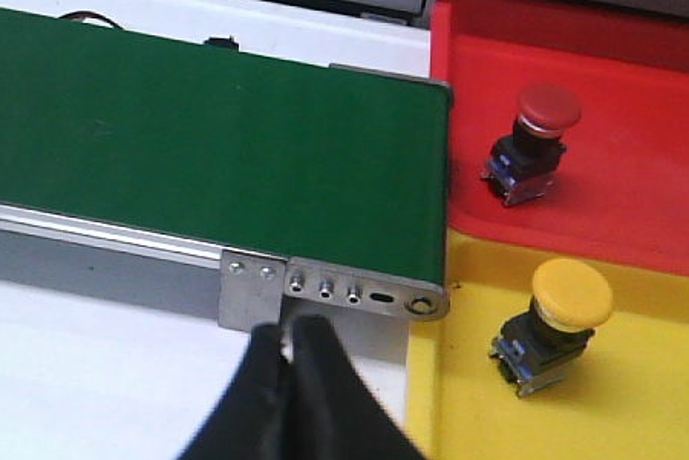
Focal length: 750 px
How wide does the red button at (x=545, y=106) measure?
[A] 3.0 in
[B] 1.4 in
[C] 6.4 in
B
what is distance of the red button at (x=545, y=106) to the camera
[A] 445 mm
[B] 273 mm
A
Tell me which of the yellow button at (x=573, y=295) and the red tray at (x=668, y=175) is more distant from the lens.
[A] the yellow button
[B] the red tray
B
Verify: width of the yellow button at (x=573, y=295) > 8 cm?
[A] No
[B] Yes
A
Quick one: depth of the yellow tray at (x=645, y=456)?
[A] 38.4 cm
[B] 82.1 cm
A
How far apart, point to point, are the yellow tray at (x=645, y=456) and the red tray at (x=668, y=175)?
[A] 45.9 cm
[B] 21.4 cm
B
